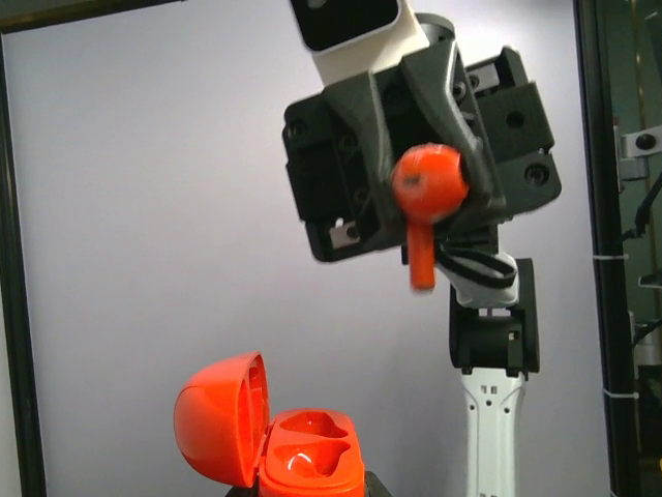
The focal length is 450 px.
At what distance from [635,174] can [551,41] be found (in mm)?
235

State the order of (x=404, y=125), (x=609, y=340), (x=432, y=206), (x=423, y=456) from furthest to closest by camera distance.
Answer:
(x=423, y=456) > (x=609, y=340) > (x=404, y=125) > (x=432, y=206)

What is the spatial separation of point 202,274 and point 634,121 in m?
2.404

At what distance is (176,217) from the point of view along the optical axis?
78.5cm

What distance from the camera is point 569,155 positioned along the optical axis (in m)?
0.704

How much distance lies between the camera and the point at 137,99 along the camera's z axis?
0.786m

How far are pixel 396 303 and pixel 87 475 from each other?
0.669m

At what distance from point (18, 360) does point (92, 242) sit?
265mm

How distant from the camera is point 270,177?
762 millimetres

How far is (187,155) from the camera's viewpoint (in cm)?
77.8

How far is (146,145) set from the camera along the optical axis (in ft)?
2.581

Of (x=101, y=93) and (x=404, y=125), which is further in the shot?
(x=101, y=93)

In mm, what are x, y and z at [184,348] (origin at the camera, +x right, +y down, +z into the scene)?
(-262, 179, 791)

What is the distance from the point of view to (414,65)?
5.98 inches

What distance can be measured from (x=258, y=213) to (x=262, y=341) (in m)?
0.220

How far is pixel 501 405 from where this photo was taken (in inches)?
18.19

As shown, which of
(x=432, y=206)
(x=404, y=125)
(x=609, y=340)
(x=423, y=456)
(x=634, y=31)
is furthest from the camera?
(x=634, y=31)

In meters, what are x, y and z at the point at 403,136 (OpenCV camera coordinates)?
(0.026, -0.041, 0.165)

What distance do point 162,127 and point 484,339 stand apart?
628 mm

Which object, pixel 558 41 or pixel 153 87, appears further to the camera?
pixel 153 87

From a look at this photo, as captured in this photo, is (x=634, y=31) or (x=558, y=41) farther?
(x=634, y=31)

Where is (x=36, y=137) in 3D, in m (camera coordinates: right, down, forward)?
(-0.552, -0.209, 0.813)

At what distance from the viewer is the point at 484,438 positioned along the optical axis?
17.86 inches
